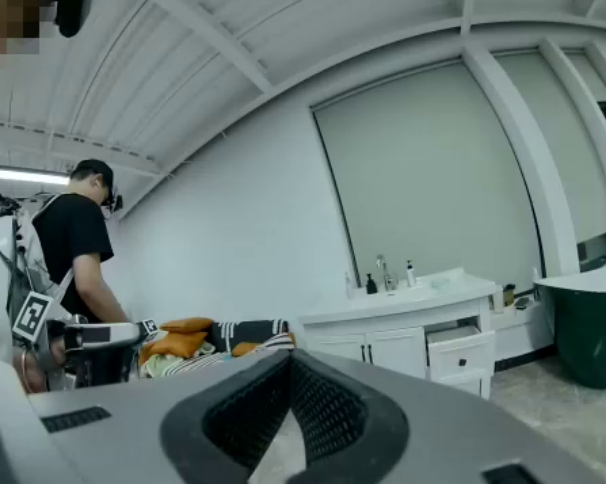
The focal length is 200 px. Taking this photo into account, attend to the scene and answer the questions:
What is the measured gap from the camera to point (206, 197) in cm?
219.9

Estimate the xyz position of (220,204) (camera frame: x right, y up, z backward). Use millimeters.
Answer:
(-893, 417, -2098)

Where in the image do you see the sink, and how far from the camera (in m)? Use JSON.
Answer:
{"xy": [414, 290], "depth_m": 1.142}

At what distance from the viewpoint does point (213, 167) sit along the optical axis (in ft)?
7.13

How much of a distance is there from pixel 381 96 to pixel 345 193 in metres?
0.97

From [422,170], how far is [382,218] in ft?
1.66

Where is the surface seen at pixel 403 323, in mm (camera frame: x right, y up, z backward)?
(497, -396, -909)

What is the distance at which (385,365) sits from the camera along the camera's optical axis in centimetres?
92.9

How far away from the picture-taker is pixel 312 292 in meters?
1.63

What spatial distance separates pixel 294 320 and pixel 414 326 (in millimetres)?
1042

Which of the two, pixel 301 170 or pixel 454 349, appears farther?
pixel 301 170

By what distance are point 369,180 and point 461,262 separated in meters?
0.97

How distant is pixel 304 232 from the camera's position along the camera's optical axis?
1.68 meters

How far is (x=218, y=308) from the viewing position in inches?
81.53

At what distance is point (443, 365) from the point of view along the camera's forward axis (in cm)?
72.4

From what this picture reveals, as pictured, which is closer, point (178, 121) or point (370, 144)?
point (370, 144)

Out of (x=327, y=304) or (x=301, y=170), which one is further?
(x=301, y=170)

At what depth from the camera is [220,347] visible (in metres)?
1.82
